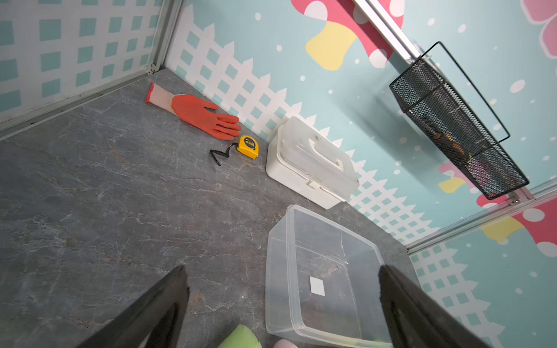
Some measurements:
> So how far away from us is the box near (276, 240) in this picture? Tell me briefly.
The camera is 37.9 cm from the box near (276, 240).
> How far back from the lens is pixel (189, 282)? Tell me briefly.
Looks like 28.3 cm.
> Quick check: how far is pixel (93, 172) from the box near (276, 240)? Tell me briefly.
I get 31.0 cm.
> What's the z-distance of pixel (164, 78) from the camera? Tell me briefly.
51.0 cm, roughly.
